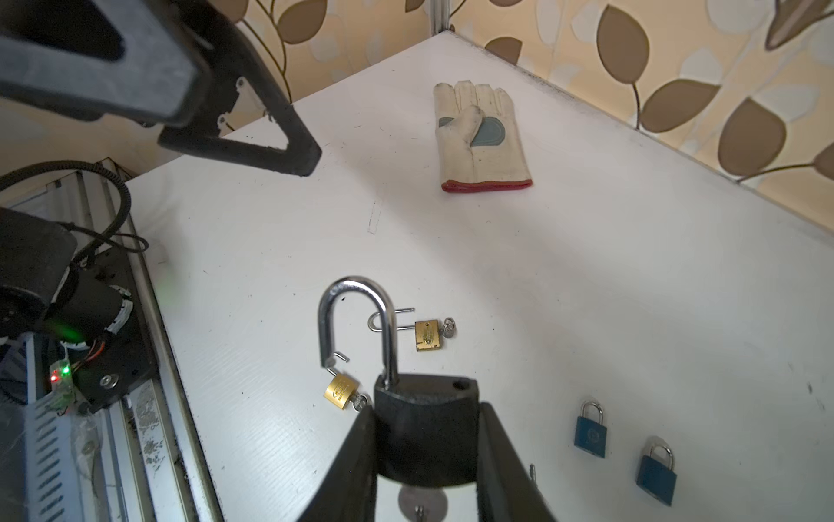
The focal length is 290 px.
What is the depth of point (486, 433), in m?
0.075
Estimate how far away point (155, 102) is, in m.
0.068
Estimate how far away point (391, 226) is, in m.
0.404
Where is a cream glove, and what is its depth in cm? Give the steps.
Pixel: (482, 156)
Opposite edges: (438, 140), (517, 131)
Span in the image = √((517 - 438)² + (140 - 131)²) = 80 px
Real span ≈ 13.4 cm
Depth = focal length × real span / span in the image = 290 × 13.4 / 80 = 48.6 cm
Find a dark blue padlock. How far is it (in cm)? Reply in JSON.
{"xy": [589, 439], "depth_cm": 26.4}
